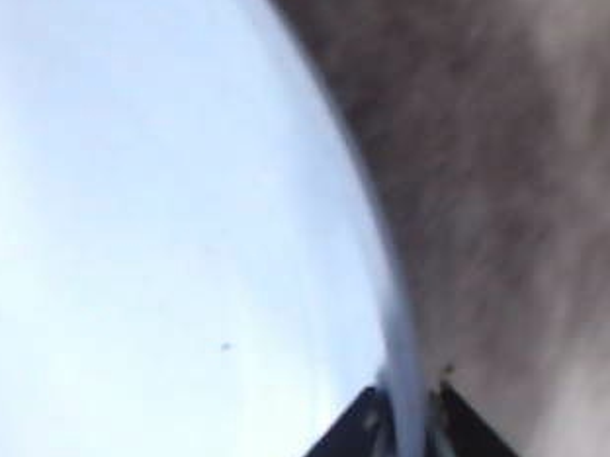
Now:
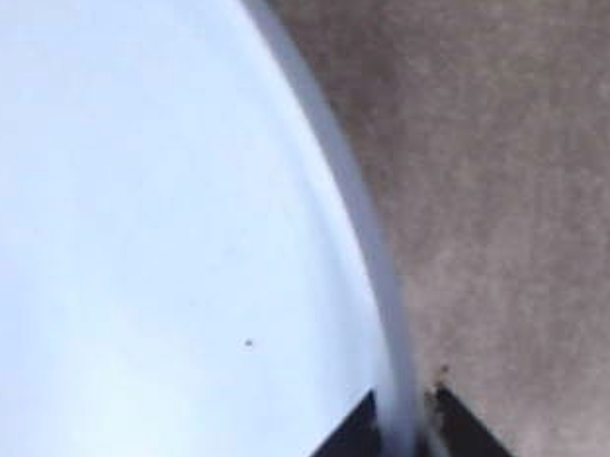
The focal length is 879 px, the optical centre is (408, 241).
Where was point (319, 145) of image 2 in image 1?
moved
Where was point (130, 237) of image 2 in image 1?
out of view
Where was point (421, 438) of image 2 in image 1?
on the gripper
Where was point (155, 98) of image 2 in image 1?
out of view
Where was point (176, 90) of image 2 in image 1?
out of view
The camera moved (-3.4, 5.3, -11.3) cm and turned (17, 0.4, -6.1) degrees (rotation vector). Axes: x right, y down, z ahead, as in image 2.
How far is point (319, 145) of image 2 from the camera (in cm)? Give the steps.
Same point in image 1: it moved, so can't triangulate
Estimated depth ≈ 11.7 cm
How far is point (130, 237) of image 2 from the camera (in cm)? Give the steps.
Same point in image 1: out of view, so can't triangulate
Estimated depth ≈ 16.1 cm
